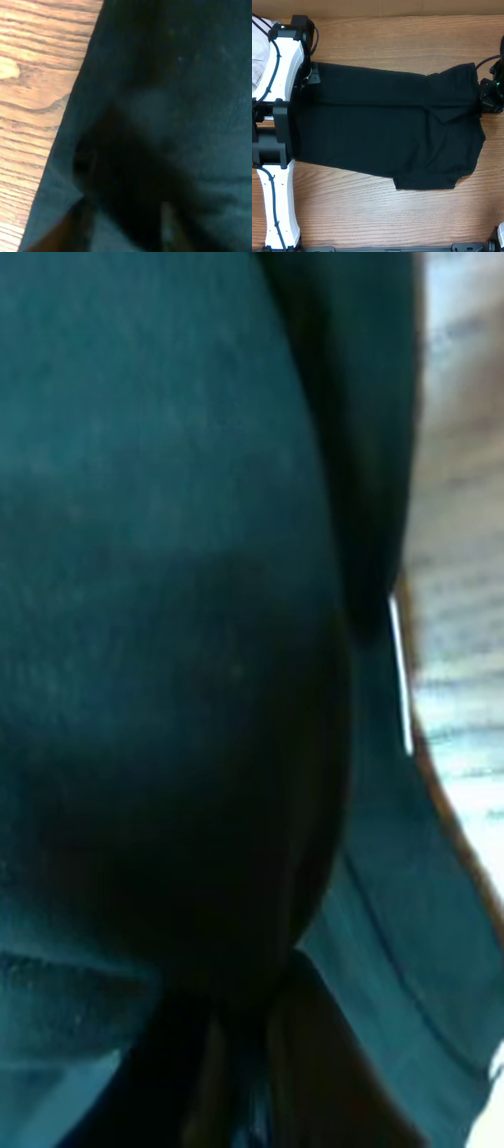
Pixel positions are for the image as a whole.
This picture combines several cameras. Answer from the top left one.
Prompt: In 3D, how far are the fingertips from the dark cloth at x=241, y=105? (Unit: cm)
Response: About 6.8 cm from the dark cloth at x=241, y=105.

